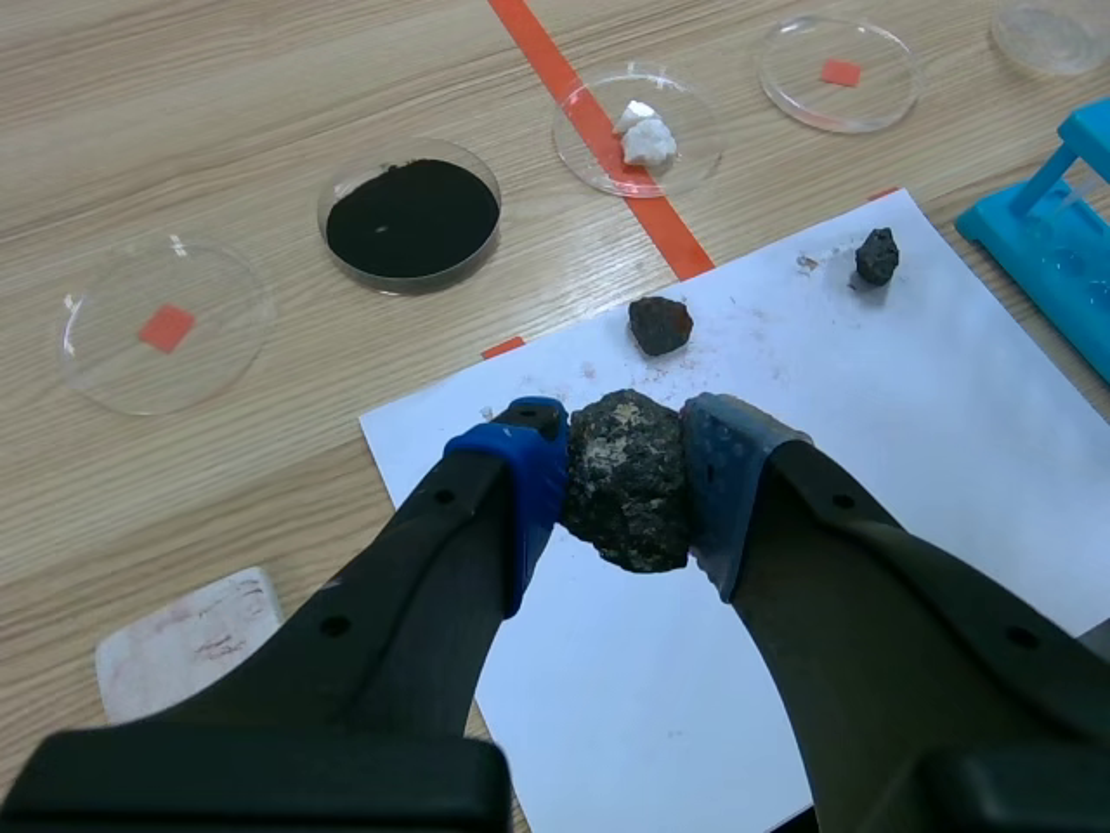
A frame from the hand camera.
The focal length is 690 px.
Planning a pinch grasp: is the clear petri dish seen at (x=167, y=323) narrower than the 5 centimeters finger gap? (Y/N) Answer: N.
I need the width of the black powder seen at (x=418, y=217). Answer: Approx. 8 centimeters.
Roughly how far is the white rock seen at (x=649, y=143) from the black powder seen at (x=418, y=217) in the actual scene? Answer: Approx. 12 centimeters.
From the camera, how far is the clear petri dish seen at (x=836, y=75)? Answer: Approx. 38 centimeters.
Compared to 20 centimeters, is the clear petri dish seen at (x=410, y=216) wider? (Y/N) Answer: N.
